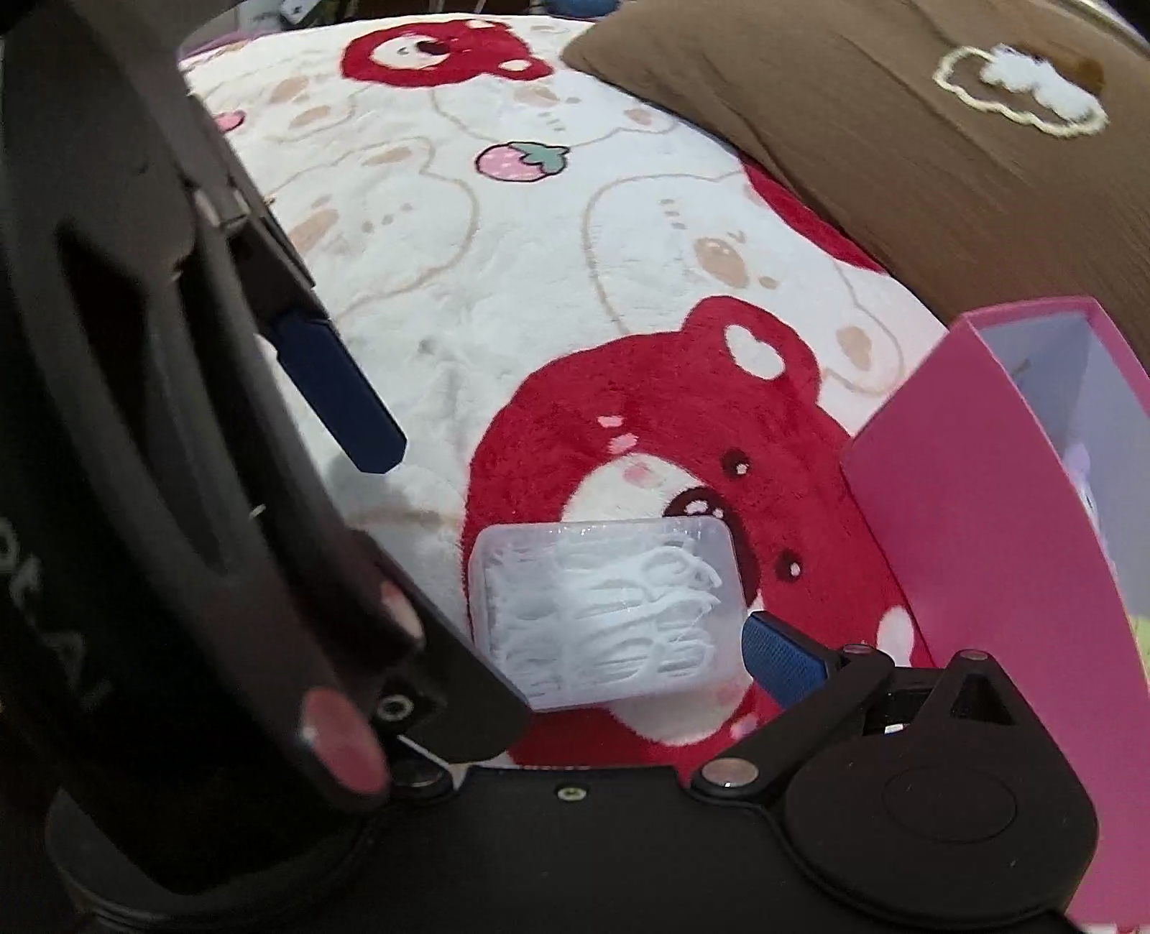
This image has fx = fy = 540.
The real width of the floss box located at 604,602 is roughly 6.0 centimeters.
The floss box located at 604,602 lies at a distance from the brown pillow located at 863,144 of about 39.0 centimeters.
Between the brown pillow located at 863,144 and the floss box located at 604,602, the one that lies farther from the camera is the brown pillow.
